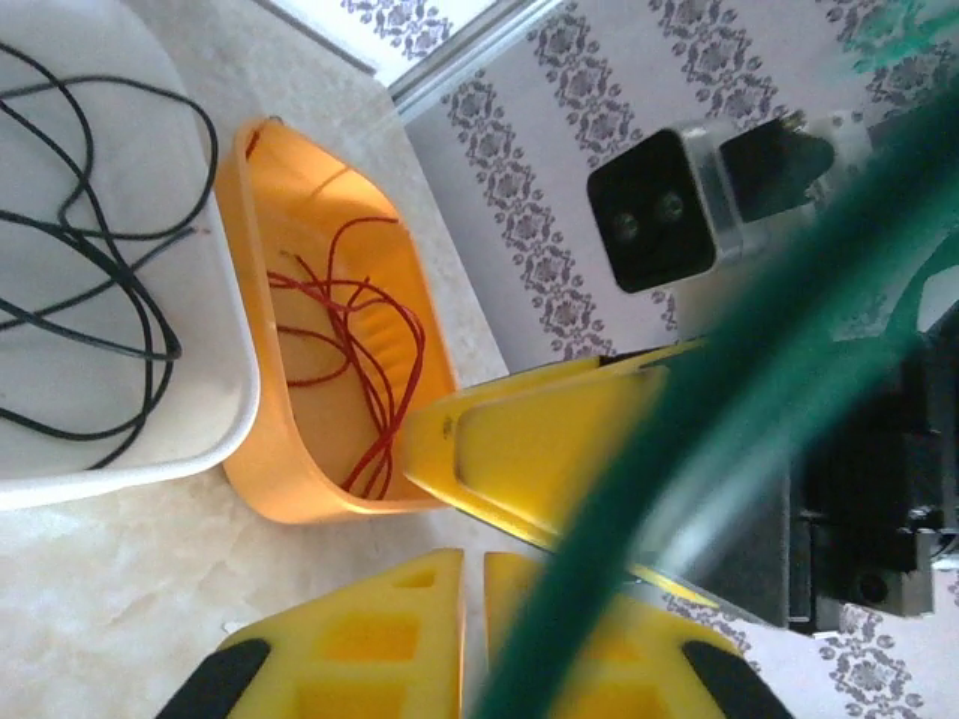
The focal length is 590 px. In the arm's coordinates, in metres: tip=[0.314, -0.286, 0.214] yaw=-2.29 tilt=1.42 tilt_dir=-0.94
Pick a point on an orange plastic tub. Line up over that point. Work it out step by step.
Orange plastic tub: at (288, 193)
Going straight down, the gripper lands: left of the image
Error right in the image ~ 0.002 m
Error up in the image ~ 0.334 m
Image right, in the arm's axes = (cos(yaw), sin(yaw)) = (cos(-2.29), sin(-2.29)) = (-0.659, -0.752)
Image up, in the arm's axes = (-sin(yaw), cos(yaw)) = (0.752, -0.659)
Move = error right * image right + error up * image up = 0.002 * (-0.659, -0.752) + 0.334 * (0.752, -0.659) = (0.250, -0.222) m
Goal = tip + move = (0.314, -0.286) + (0.250, -0.222) = (0.564, -0.508) m
Length of the move = sqrt(0.250**2 + (-0.222)**2) = 0.334 m
Lined up before moving (within 0.02 m)? 0.334 >= 0.02, so no
